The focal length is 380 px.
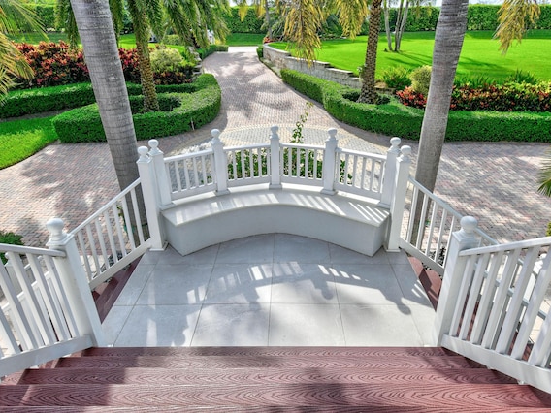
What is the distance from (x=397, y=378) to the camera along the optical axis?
106 inches

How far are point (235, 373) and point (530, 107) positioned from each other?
1356 centimetres

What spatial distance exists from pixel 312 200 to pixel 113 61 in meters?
3.26

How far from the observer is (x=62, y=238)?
3.02m

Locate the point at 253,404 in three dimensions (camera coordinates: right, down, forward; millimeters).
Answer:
(-114, 1042, 1997)

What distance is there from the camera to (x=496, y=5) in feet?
108

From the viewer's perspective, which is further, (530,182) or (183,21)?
(183,21)

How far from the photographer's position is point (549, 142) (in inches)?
451

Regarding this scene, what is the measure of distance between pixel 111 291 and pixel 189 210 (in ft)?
4.70

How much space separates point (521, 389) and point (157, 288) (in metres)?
3.73

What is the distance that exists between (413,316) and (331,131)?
8.42 ft

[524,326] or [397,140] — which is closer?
[524,326]

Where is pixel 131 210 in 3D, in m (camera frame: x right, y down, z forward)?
(-2.25, 0.07, 5.95)

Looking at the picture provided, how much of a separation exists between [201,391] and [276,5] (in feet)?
18.4

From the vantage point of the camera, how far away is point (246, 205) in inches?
215

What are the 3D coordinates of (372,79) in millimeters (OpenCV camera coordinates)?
(3243, -4283, 12716)

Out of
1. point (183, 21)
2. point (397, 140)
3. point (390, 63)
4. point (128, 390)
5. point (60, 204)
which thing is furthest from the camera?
point (390, 63)

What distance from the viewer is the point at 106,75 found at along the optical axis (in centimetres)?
498

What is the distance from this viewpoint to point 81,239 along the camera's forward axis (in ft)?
13.5

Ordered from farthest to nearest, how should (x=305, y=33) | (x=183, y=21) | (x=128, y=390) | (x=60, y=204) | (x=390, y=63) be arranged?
(x=390, y=63), (x=183, y=21), (x=60, y=204), (x=305, y=33), (x=128, y=390)

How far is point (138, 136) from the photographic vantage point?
1174cm

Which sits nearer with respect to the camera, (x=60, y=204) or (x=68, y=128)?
(x=60, y=204)

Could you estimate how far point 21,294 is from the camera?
301 cm
